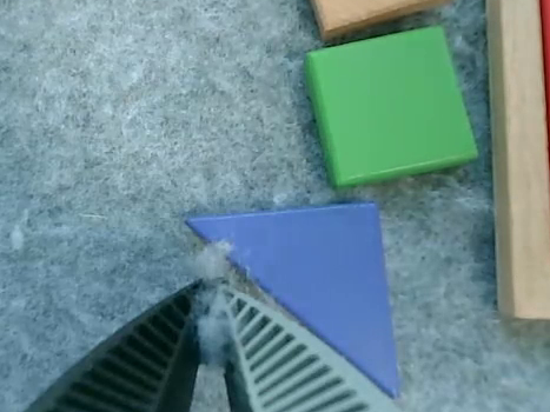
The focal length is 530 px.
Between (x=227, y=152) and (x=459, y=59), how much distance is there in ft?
0.212

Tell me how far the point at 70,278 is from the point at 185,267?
31mm

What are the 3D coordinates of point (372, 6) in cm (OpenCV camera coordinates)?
(2.4, -5.0, 13.6)

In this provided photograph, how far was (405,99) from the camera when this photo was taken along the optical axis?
13.3 cm

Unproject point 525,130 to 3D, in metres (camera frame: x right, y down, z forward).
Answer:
(0.059, -0.018, 0.131)

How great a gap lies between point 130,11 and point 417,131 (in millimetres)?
84

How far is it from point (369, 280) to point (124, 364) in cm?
6.0

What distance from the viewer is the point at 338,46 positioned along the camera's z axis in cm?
13.4

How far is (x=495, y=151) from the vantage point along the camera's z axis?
135 mm

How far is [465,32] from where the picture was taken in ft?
0.469

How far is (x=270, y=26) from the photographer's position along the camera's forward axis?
14.4cm

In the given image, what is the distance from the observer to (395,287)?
13.6 cm

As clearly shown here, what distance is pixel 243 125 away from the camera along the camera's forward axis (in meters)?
0.141

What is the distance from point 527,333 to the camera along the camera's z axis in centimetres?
13.4

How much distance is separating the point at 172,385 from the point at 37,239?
0.218 ft

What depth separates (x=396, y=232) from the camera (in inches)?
5.42

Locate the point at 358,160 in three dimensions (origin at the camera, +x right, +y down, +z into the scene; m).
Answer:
(0.020, -0.011, 0.130)

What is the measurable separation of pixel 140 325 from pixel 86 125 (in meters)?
0.064
